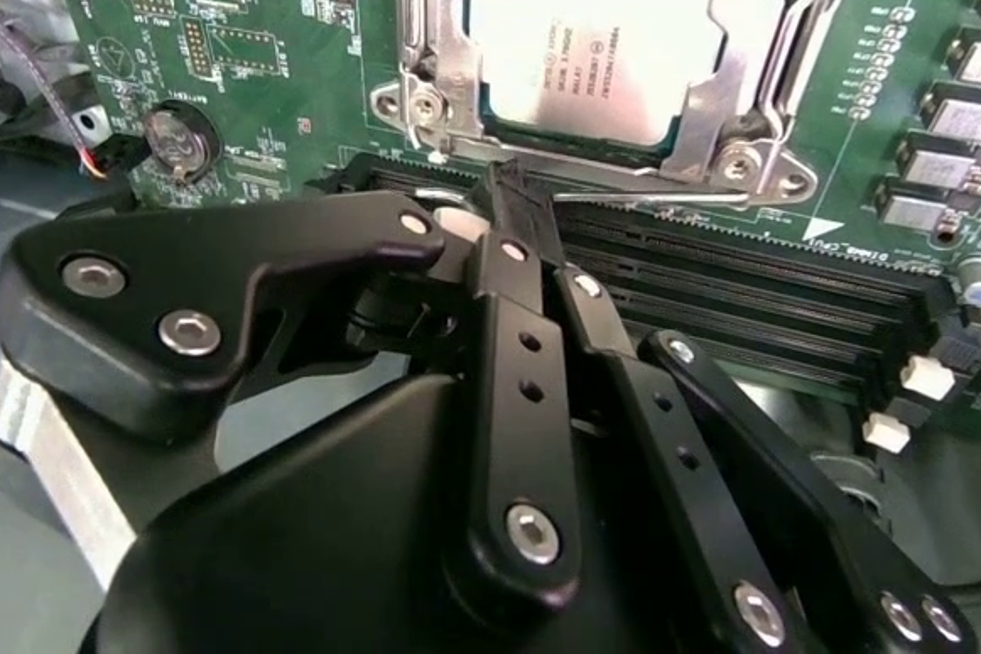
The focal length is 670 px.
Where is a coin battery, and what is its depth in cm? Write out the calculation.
Location: (179, 141)
Edges: (152, 110), (210, 168)
Span in the image = sqrt((210 - 152)^2 + (168 - 110)^2) = 82 px
True span: about 2.2 cm
Depth = focal length * true span / span in the image = 670 * 2.2 / 82 = 18.0 cm
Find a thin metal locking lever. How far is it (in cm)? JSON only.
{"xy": [662, 195], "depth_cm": 15.0}
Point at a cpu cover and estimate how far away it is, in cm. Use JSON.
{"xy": [424, 27], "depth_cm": 14.3}
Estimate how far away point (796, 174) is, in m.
0.140
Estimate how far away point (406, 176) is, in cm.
17.3
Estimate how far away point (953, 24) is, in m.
0.115
